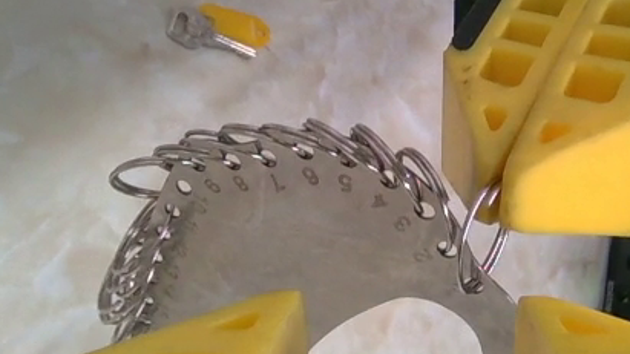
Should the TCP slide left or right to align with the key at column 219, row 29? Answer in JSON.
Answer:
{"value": "left"}
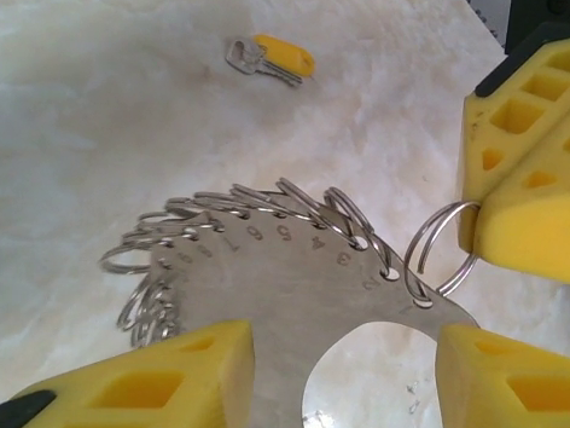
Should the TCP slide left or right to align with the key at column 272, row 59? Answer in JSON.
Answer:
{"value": "left"}
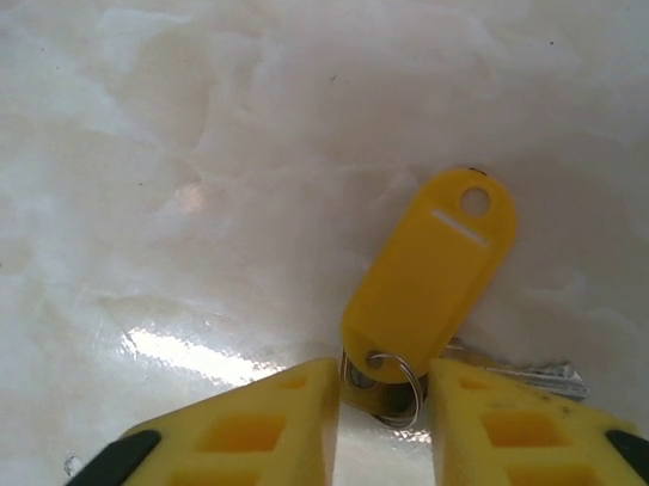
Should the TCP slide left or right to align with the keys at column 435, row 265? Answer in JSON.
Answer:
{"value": "right"}
